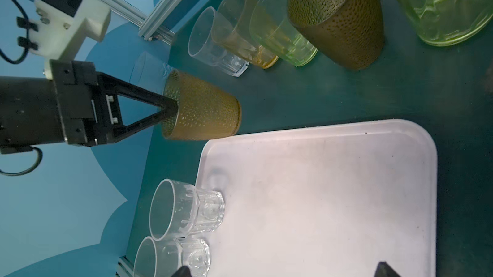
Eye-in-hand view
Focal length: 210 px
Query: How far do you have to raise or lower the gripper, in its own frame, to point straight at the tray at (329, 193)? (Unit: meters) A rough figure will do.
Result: It's 0.05 m down.
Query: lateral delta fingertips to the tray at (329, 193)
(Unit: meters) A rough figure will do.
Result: 0.06 m to the right, roughly.
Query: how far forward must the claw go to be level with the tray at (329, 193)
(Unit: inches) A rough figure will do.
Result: Approx. 5 in.
